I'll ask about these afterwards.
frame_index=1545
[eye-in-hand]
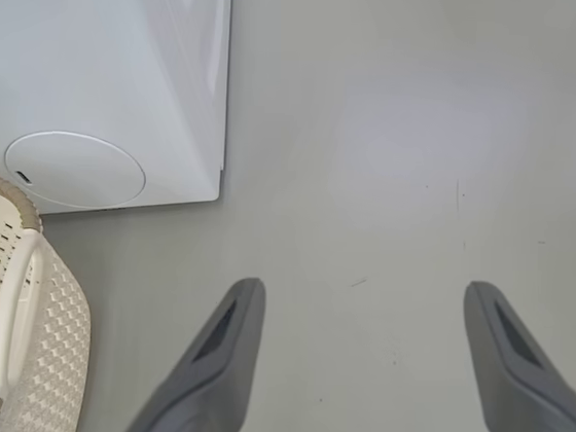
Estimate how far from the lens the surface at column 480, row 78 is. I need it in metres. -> around 0.511 m
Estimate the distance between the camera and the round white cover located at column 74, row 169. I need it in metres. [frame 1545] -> around 0.412 m
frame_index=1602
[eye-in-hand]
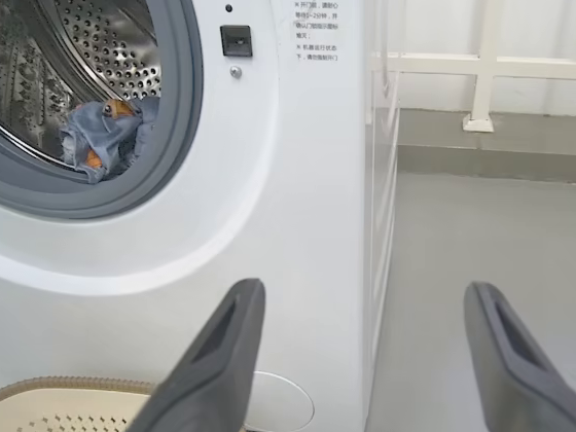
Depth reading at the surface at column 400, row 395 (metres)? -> around 0.585 m
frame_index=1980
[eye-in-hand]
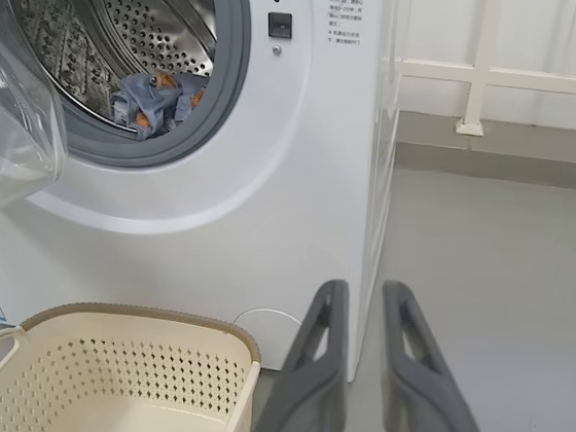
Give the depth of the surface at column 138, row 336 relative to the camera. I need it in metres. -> around 0.590 m
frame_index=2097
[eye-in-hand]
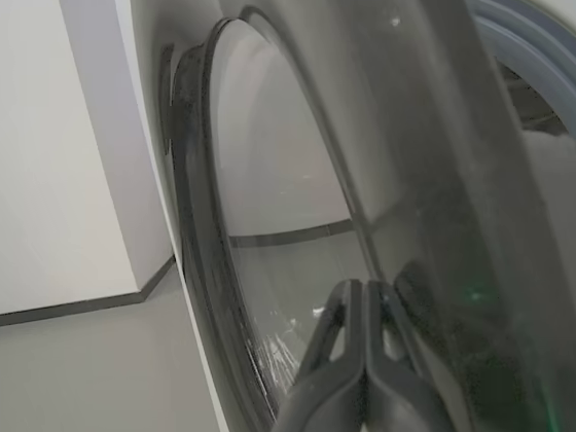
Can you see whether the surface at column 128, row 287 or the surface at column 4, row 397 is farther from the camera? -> the surface at column 128, row 287
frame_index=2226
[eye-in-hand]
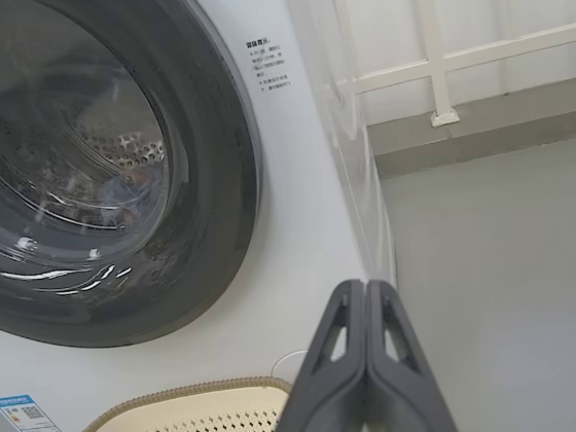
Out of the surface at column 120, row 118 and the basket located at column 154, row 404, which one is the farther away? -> the basket located at column 154, row 404
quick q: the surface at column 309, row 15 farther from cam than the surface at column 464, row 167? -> nope
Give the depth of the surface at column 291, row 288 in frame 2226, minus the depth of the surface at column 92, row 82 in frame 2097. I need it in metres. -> -0.786 m
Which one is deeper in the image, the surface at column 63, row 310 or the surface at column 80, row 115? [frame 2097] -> the surface at column 63, row 310
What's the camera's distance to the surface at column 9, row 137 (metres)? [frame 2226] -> around 0.562 m
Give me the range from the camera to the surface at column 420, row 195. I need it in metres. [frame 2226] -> around 1.036 m
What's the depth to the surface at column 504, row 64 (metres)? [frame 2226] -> around 1.136 m
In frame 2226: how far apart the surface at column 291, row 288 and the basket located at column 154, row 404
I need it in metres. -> around 0.217 m
